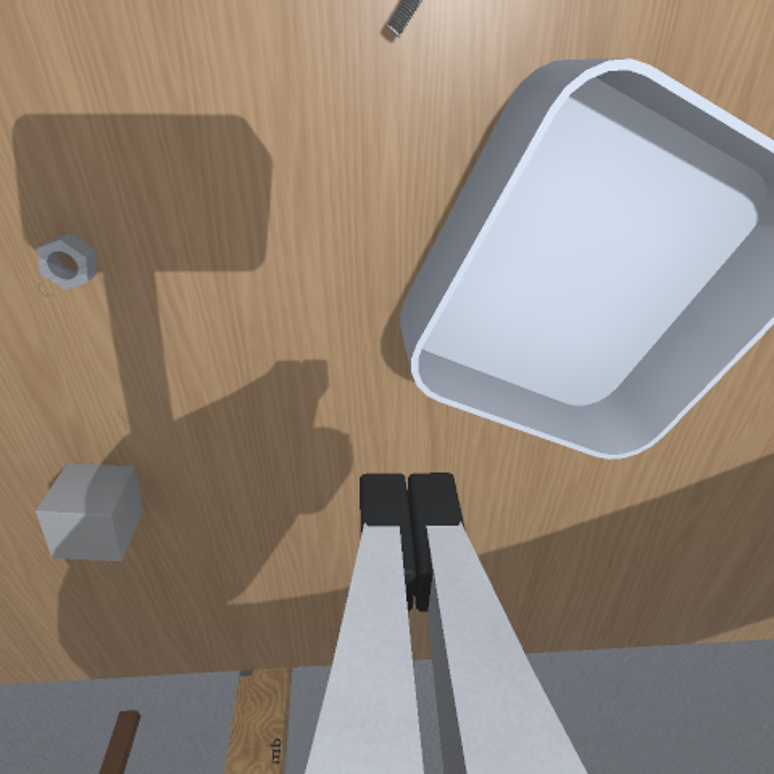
### Check the distance from my fingertips to the tray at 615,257.
A) 94 mm B) 30 mm C) 167 mm D) 53 mm
C

### Check the distance from my fingertips to the nut.
A) 102 mm B) 185 mm C) 56 mm
B

### Check the distance from my fingertips to the block.
A) 202 mm B) 108 mm C) 58 mm
A

### Check the distance from my fingertips to the point at 690,295.
A) 92 mm B) 196 mm
B

### Check the distance from my fingertips to the point at 187,461.
A) 196 mm B) 103 mm C) 375 mm
A

### Check the distance from my fingertips to the point at 21,187.
A) 198 mm B) 352 mm C) 627 mm
A

